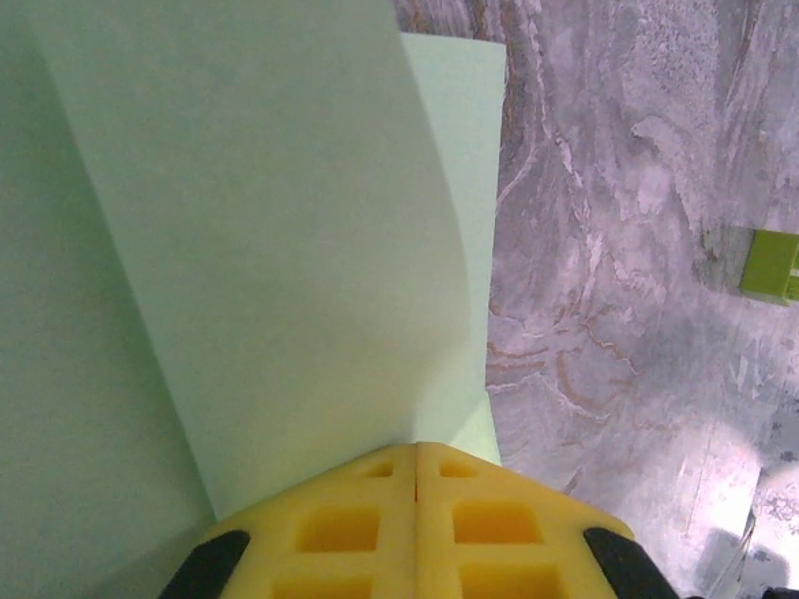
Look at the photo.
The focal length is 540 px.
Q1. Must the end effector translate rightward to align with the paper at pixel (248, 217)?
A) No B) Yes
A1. A) No

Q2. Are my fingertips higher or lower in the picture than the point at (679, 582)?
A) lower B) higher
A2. B) higher

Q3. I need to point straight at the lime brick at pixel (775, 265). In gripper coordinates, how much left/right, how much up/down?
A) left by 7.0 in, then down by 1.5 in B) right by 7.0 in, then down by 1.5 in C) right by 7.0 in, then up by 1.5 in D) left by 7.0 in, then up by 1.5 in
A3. B) right by 7.0 in, then down by 1.5 in

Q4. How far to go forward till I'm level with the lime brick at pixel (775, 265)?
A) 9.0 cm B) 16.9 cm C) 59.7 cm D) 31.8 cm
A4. B) 16.9 cm

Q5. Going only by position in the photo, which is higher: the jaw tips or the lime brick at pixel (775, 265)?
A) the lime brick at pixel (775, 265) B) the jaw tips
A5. A) the lime brick at pixel (775, 265)

